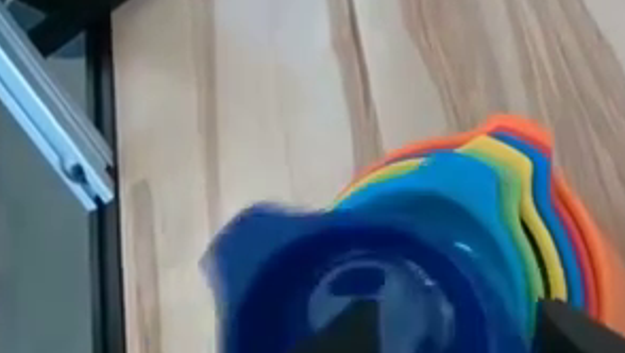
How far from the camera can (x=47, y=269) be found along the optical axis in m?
1.754

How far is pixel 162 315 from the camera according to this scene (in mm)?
300

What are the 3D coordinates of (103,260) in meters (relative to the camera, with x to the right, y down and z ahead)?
(-0.096, 0.040, 0.334)

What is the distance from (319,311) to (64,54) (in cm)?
28.8

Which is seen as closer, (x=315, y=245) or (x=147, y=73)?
(x=315, y=245)

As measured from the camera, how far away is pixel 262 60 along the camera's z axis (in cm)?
30.3

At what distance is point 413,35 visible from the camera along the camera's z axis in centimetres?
25.4

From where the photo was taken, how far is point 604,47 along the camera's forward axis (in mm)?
206

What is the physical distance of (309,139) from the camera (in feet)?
0.896

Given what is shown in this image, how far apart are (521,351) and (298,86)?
0.180 meters

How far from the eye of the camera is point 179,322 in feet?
0.957

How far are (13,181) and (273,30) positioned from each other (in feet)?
6.033

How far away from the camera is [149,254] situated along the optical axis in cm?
31.5

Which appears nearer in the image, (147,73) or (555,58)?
(555,58)

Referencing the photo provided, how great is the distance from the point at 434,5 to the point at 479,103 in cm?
4.6

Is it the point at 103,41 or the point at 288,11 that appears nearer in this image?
the point at 288,11

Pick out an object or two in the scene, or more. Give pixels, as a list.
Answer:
- dark blue cup (390, 332)

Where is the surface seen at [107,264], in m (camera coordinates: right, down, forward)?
(-0.094, 0.041, 0.331)
